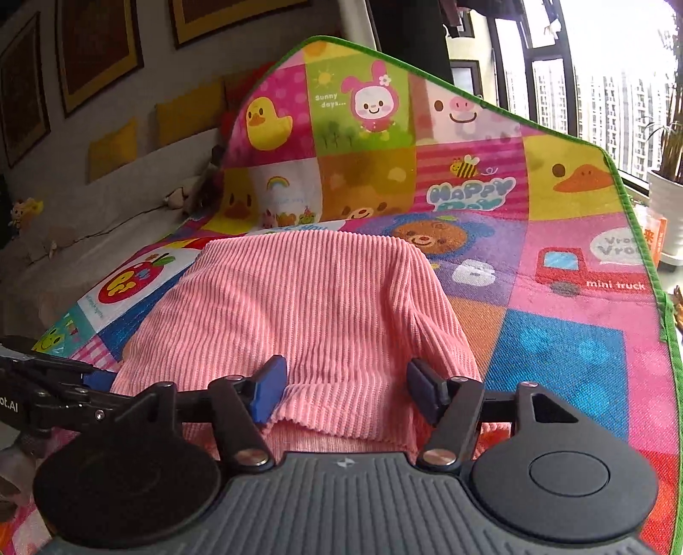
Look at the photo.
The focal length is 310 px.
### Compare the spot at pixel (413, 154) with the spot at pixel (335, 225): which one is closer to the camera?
The spot at pixel (335, 225).

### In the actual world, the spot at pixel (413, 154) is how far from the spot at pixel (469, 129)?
Approximately 11.5 centimetres.

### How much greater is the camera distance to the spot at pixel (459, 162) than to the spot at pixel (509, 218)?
Approximately 12.4 centimetres.

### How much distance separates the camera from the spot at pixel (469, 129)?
Approximately 48.1 centimetres.

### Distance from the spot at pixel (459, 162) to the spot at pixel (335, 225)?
Approximately 25.5 centimetres.

